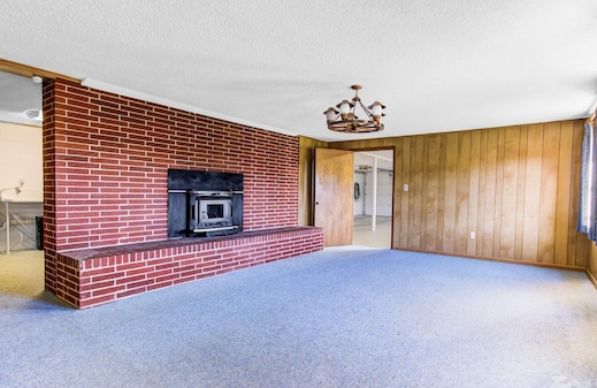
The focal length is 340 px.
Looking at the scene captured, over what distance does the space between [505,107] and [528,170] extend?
1.47 metres

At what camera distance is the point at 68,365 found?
80.0 inches

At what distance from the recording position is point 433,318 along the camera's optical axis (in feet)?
9.29

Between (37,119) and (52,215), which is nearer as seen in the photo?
(52,215)

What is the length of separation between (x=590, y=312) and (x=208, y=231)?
4.23m

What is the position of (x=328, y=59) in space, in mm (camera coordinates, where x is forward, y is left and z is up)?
(2871, -248, 1104)

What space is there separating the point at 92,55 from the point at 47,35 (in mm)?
382

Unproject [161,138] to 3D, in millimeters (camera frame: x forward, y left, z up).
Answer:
(4275, 1676, 672)

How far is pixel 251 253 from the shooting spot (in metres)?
4.78

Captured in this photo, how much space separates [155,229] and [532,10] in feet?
13.4

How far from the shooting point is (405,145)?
20.8 ft

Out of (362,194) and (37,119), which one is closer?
(37,119)

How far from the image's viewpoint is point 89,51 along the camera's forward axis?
9.22 ft

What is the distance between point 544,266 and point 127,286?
5552 mm

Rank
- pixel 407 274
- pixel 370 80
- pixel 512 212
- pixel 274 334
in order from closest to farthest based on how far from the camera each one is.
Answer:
pixel 274 334
pixel 370 80
pixel 407 274
pixel 512 212

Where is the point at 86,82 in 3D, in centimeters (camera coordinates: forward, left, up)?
(351, 211, 111)

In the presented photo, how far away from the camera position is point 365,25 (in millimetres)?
2327

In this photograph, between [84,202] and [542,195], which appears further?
[542,195]

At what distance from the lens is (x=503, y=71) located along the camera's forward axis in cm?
309

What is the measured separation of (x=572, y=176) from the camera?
16.0 feet

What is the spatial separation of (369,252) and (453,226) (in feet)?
4.86

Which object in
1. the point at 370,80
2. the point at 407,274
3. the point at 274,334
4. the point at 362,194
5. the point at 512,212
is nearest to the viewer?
the point at 274,334

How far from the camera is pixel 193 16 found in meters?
2.24
